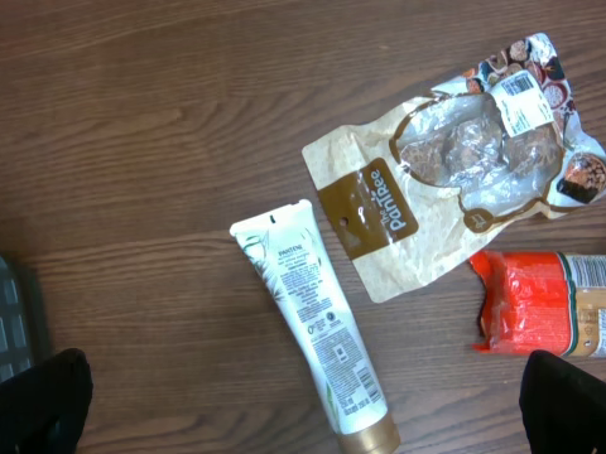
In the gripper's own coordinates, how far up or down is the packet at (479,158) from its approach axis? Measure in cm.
Shift 2.6 centimetres down.
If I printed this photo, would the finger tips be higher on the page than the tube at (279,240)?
No.
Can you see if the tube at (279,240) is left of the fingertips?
Yes
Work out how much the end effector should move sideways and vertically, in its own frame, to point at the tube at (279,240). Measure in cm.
It's 1.8 centimetres left and 8.9 centimetres down in the gripper's frame.
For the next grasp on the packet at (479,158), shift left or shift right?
right
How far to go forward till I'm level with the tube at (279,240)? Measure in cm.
About 23.5 centimetres.
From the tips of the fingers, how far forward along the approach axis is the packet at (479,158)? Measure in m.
0.265 metres or so.
